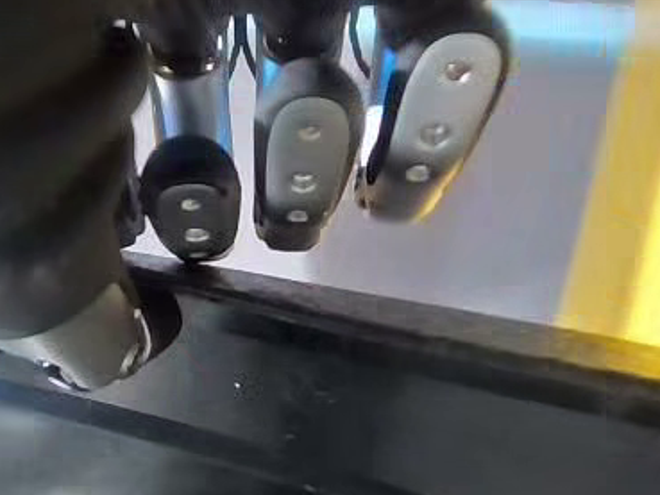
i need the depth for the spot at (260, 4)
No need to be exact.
About 6 centimetres
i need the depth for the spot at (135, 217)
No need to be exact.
About 9 centimetres
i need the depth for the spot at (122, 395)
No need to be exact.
About 12 centimetres
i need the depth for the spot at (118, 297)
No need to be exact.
About 7 centimetres
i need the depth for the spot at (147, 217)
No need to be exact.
About 10 centimetres
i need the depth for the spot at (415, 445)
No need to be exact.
About 11 centimetres
